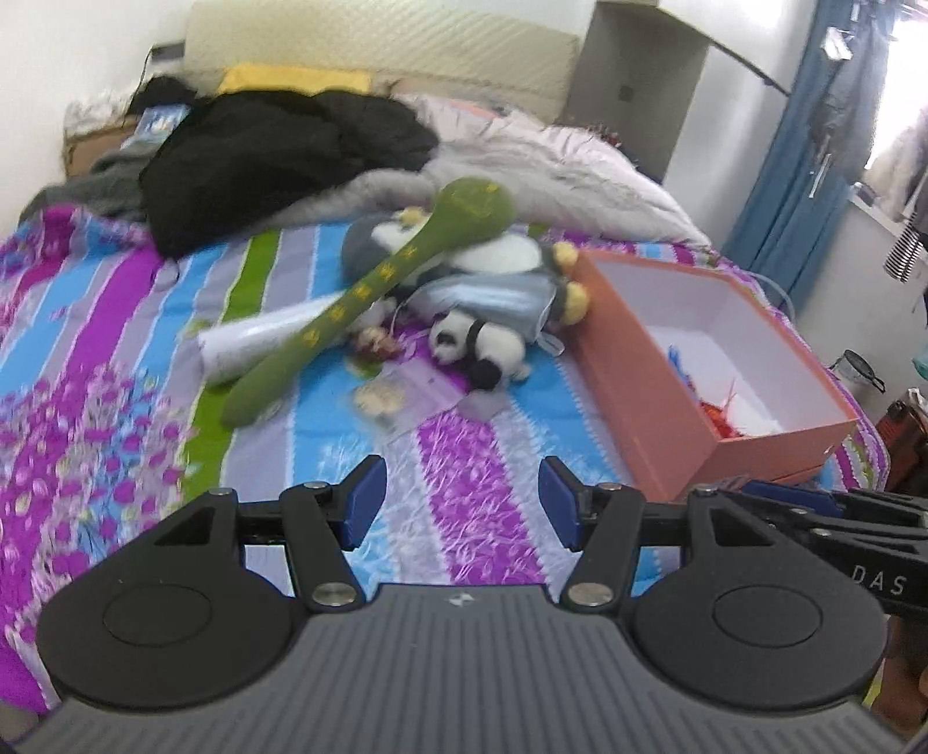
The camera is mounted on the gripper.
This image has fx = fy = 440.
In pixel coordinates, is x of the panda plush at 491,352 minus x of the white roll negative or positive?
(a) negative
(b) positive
(b)
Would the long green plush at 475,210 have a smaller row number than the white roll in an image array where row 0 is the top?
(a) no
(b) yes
(b)
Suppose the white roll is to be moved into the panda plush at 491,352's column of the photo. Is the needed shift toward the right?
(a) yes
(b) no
(a)
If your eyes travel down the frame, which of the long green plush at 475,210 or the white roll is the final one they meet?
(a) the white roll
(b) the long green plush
(a)
